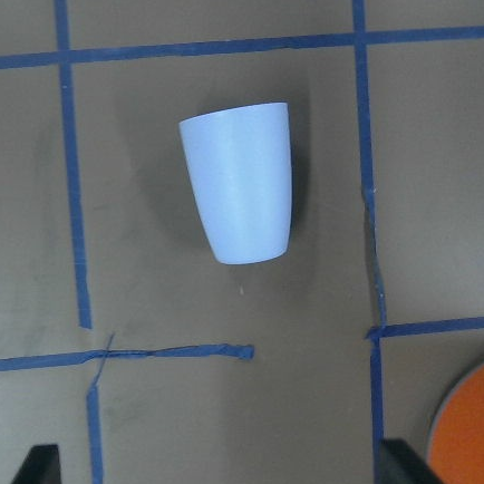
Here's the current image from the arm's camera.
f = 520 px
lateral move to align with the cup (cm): right 3
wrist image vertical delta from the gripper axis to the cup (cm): up 12
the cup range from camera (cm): 35
